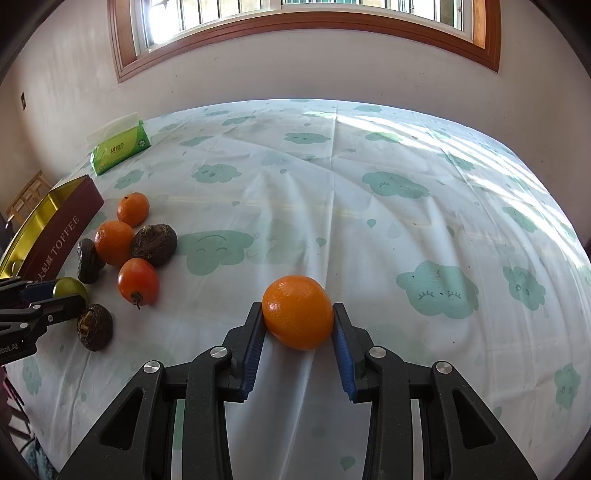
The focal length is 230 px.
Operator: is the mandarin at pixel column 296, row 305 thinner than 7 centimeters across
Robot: Yes
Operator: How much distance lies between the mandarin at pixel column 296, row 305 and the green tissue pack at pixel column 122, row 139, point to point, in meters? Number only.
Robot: 0.458
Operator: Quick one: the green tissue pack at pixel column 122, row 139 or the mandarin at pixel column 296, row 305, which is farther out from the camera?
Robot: green tissue pack
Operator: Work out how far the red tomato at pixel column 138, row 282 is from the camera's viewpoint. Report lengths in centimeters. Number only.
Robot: 12.0
